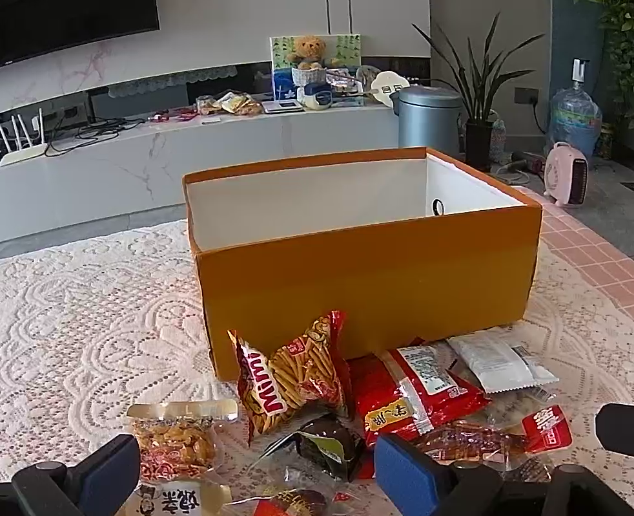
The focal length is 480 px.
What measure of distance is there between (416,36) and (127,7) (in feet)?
4.07

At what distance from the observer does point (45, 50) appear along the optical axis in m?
1.51

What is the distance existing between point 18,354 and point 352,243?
34.6cm

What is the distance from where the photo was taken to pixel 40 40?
1.49 m

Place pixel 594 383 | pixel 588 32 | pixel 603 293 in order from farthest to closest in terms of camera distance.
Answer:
pixel 588 32 > pixel 603 293 > pixel 594 383

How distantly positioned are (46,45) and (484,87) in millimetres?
1814

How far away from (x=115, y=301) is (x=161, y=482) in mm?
268

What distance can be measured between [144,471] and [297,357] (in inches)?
5.11

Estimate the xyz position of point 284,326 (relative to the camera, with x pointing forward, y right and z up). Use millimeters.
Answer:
(357, -24, -51)

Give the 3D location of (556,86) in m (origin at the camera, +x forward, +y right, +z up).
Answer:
(2.307, 1.330, 0.974)

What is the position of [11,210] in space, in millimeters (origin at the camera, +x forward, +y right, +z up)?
(1591, -1161, 222)

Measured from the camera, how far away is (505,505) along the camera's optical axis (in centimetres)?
8.8

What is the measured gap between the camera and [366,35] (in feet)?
6.45

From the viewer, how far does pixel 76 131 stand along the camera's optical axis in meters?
1.76

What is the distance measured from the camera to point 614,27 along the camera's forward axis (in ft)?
6.78

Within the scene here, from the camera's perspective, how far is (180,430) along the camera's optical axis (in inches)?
11.95

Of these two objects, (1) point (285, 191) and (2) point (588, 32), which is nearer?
(1) point (285, 191)

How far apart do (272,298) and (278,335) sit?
0.110 ft

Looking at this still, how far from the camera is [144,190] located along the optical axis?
1745mm

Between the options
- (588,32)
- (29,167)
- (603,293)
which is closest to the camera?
(603,293)

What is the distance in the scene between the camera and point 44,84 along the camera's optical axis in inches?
64.95

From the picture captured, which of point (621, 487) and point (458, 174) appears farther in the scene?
point (458, 174)
